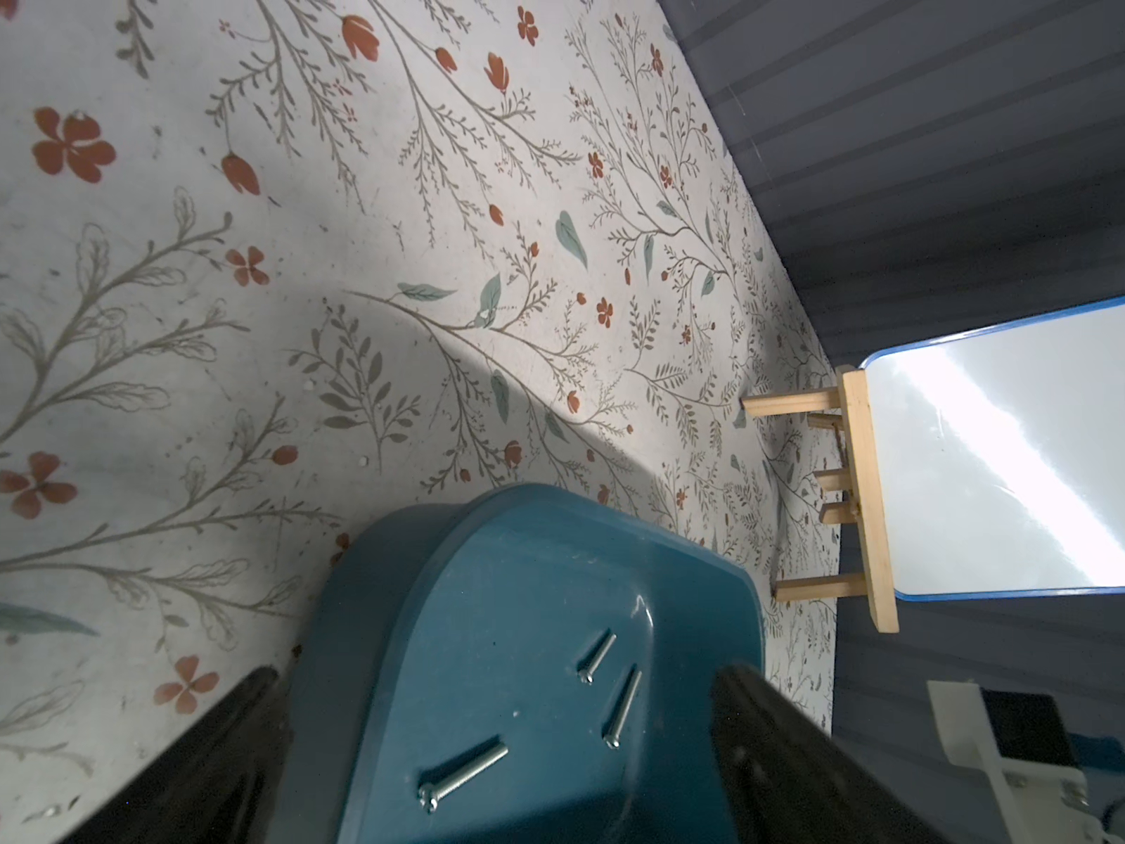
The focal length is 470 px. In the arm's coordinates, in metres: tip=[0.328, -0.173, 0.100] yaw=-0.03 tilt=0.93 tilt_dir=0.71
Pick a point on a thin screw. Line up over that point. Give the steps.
Thin screw: pixel (432, 793)
Where the gripper would land: (332, 615)
Error right in the image ≈ 0.042 m
Error up in the image ≈ -0.068 m
Image right, in the arm's axes = (cos(yaw), sin(yaw)) = (cos(-0.03), sin(-0.03)) = (1.000, -0.030)
Image up, in the arm's axes = (-sin(yaw), cos(yaw)) = (0.030, 1.000)
Move = error right × image right + error up × image up = 0.042 × (1.000, -0.030) + (-0.068) × (0.030, 1.000) = (0.040, -0.069) m
Goal = tip + move = (0.328, -0.173) + (0.040, -0.069) = (0.368, -0.242) m
Distance to move = √(0.040² + (-0.069)²) = 0.080 m
Lined up before the move (within 0.02 m)? 0.080 ≥ 0.02, so no
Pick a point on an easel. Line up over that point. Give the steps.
Easel: pixel (854, 482)
Where the gripper would land: (332, 615)
Error right in the image ≈ 0.408 m
Error up in the image ≈ 0.032 m
Image right, in the arm's axes = (cos(yaw), sin(yaw)) = (cos(-0.03), sin(-0.03)) = (1.000, -0.030)
Image up, in the arm's axes = (-sin(yaw), cos(yaw)) = (0.030, 1.000)
Move = error right × image right + error up × image up = 0.408 × (1.000, -0.030) + 0.032 × (0.030, 1.000) = (0.409, 0.020) m
Goal = tip + move = (0.328, -0.173) + (0.409, 0.020) = (0.737, -0.153) m
Distance to move = √(0.409² + 0.020²) = 0.409 m
Lined up before the move (within 0.02 m)? 0.409 ≥ 0.02, so no
